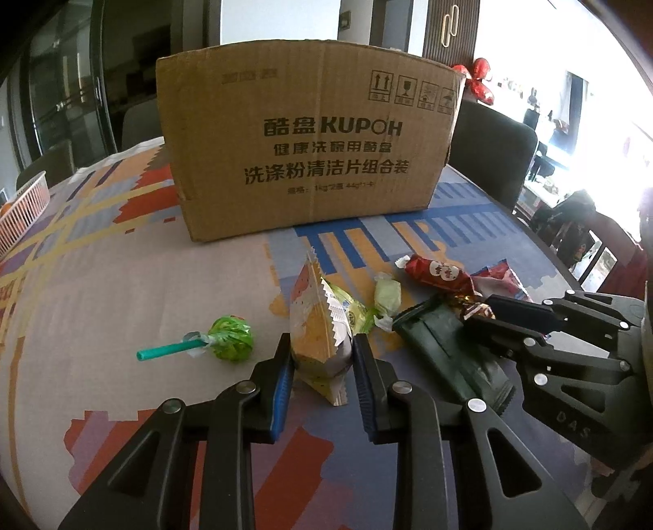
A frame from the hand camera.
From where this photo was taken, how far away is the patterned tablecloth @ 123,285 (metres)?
It's 0.158 metres away.
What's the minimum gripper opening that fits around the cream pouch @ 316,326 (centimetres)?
About 2.5 centimetres, judging by the image.
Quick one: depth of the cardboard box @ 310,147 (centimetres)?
15.7 centimetres or so.
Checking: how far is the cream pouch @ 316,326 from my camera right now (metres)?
It's about 0.098 metres away.
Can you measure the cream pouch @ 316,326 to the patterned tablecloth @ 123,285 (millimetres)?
That's roughly 173 millimetres.
